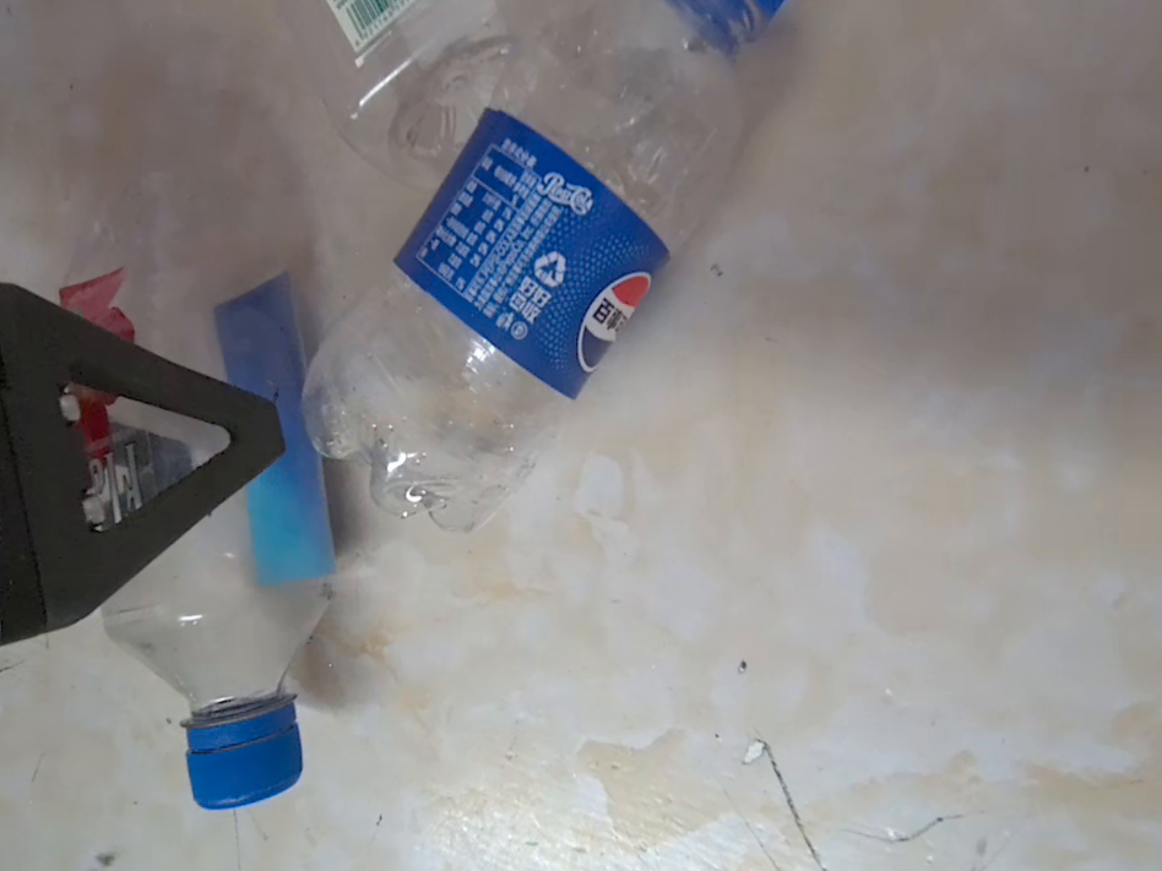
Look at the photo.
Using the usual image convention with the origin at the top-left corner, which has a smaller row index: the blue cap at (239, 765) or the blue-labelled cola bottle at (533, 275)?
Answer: The blue-labelled cola bottle
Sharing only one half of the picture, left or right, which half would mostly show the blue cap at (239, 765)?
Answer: Left
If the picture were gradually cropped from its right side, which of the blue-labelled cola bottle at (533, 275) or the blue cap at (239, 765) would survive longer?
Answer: The blue cap
